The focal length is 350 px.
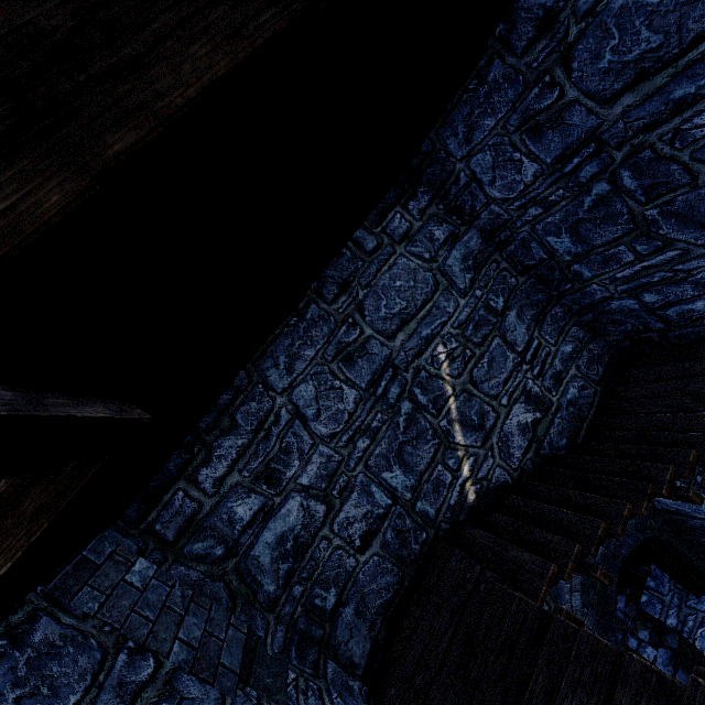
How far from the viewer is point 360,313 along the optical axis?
483 centimetres

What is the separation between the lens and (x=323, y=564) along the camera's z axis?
411 cm

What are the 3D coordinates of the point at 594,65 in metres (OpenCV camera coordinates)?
(2.30, -2.73, 3.35)

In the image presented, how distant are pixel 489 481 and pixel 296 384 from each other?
3.00 meters

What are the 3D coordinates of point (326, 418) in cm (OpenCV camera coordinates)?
(-33, 83, 444)

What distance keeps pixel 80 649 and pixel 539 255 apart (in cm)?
644

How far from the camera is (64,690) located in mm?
1798

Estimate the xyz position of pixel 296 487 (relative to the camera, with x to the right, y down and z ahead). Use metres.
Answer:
(-0.66, 1.60, 4.19)

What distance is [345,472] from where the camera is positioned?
4.38m

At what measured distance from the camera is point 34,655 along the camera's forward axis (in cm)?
186

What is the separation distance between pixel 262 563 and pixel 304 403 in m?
1.82

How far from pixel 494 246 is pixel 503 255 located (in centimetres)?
21

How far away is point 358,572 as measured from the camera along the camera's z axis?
4.21m

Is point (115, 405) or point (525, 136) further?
point (525, 136)

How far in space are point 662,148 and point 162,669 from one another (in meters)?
6.16

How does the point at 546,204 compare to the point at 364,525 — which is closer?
the point at 364,525

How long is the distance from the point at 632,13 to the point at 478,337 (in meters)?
3.54

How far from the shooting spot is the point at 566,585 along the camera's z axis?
15.9 ft

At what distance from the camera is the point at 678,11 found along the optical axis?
9.26ft

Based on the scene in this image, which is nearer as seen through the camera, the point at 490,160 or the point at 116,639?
the point at 116,639

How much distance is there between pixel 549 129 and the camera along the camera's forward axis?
3.99 m

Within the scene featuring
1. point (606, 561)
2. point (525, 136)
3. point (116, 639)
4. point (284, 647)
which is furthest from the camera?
point (606, 561)

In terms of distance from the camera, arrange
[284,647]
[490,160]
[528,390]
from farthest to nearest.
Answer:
[528,390] → [490,160] → [284,647]
